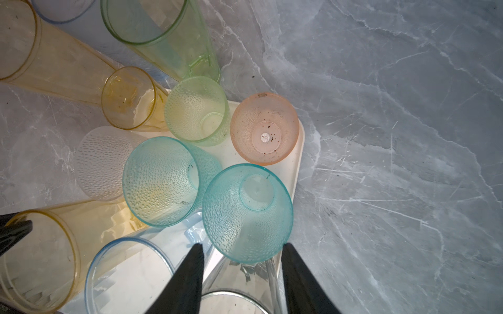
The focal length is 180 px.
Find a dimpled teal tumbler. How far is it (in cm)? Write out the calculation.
Position in the image: (247, 183)
Opposite edges: (204, 224), (291, 201)
Size in the image = √((291 − 204)² + (224 − 201)²) = 90 px
True size ≈ 7.8 cm
Distance = focal length × true size / size in the image = 180 × 7.8 / 90 = 15.6 cm
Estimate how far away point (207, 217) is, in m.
0.155
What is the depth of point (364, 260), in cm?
24.2
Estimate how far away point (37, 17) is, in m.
0.168
